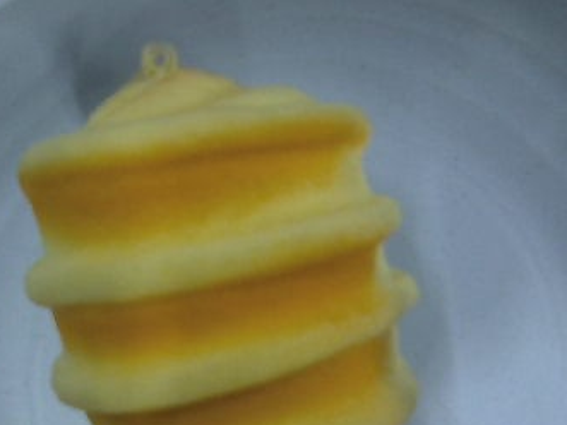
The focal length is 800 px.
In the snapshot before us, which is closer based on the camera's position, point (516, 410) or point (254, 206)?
point (254, 206)

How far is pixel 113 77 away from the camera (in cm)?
15.5

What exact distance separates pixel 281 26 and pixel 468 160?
48 millimetres

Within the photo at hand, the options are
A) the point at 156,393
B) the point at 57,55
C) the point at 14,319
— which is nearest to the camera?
the point at 156,393

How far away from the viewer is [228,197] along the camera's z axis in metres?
0.128

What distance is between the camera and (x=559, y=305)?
0.179 meters

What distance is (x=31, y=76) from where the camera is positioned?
144 millimetres

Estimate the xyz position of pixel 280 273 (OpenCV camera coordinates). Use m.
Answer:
(-0.001, 0.010, 0.129)

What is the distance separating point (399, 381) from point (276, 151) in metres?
0.048

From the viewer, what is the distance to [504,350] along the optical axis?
18.1 cm

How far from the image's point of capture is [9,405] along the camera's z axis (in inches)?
6.70

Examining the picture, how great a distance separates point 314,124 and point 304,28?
29 millimetres

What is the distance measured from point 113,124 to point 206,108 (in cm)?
1.6

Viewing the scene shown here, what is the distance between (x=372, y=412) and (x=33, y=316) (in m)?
0.076

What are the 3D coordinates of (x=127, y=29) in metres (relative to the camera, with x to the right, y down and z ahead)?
(-0.029, -0.034, 0.148)

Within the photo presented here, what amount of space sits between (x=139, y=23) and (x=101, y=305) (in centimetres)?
5.6

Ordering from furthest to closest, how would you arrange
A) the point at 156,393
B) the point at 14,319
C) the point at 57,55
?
the point at 14,319 > the point at 57,55 > the point at 156,393

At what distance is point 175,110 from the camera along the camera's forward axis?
13.6cm

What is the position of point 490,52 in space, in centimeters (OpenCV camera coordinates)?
(4.0, -3.1, 16.0)

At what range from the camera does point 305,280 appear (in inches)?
5.19

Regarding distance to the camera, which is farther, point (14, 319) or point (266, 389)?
point (14, 319)

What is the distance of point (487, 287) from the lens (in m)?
0.177
